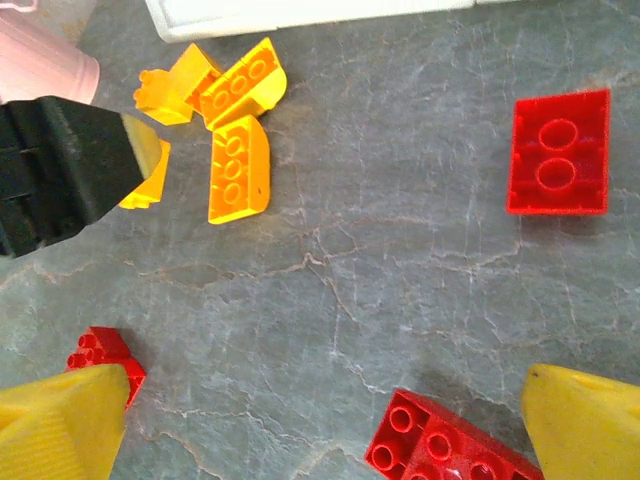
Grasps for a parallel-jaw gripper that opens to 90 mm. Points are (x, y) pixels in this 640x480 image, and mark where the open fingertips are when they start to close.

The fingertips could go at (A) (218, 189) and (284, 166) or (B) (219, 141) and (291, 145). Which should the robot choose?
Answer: A

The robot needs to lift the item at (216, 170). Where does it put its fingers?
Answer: [[206, 194], [301, 167]]

